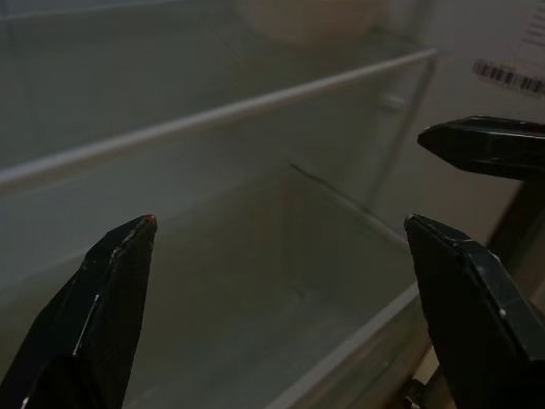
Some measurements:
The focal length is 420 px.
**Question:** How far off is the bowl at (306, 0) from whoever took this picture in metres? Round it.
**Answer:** The bowl at (306, 0) is at a depth of 0.34 m.

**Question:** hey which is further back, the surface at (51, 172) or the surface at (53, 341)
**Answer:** Checking the surface at (51, 172) against the surface at (53, 341), the farther from the camera turns out to be the surface at (51, 172).

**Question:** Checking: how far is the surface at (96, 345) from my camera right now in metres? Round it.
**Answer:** From where the picture was taken, the surface at (96, 345) is about 0.07 m away.

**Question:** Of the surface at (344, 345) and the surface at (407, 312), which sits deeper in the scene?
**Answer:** Depth comparison of the surface at (344, 345) and the surface at (407, 312): the farther is the surface at (407, 312).

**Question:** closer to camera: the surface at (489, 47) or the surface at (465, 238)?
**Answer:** Between the surface at (489, 47) and the surface at (465, 238), the one that comes first in depth is the surface at (465, 238).

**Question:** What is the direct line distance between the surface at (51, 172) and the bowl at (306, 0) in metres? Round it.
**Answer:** The Euclidean distance from the surface at (51, 172) to the bowl at (306, 0) measures 0.25 m.

